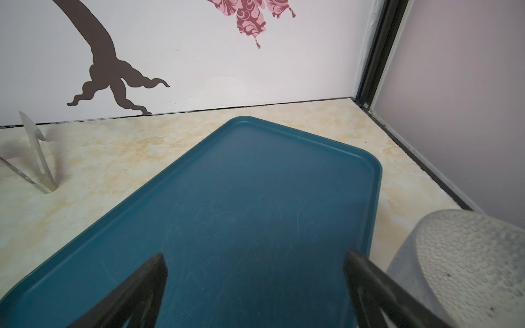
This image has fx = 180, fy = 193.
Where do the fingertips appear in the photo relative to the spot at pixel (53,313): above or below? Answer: In the photo, the fingertips are above the spot at pixel (53,313).
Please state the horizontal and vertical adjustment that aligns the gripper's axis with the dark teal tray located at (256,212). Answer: You'd move 0.3 cm to the right and 7.2 cm down.
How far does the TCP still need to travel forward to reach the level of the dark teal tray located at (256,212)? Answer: 11.0 cm along the approach axis.
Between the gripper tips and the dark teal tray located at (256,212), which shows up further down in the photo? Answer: In the photo, the gripper tips appear further down.
